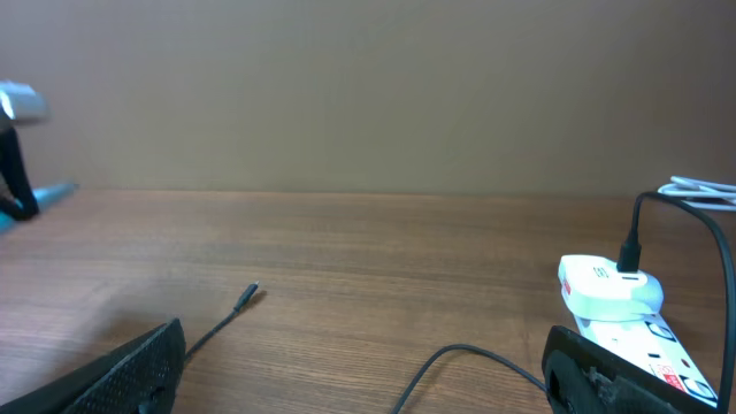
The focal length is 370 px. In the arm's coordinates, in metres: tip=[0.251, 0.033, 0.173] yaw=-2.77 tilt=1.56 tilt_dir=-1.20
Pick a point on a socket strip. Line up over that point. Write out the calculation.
Socket strip: at (630, 337)
Where the gripper would land: below the picture
Offset right in the picture ≈ 0.199 m
Offset up in the picture ≈ 0.149 m
Picture right, in the arm's axes = (cos(yaw), sin(yaw)) = (cos(-2.77), sin(-2.77)) = (-0.932, -0.363)
Picture up, in the arm's axes = (-sin(yaw), cos(yaw)) = (0.363, -0.932)
Move = offset right × picture right + offset up × picture up = 0.199 × (-0.932, -0.363) + 0.149 × (0.363, -0.932) = (-0.131, -0.211) m
Target = tip + move = (0.251, 0.033) + (-0.131, -0.211) = (0.120, -0.178) m
Distance to move = √((-0.131)² + (-0.211)²) = 0.248 m
Lined up already (within 0.02 m)? 0.248 ≥ 0.02, so no
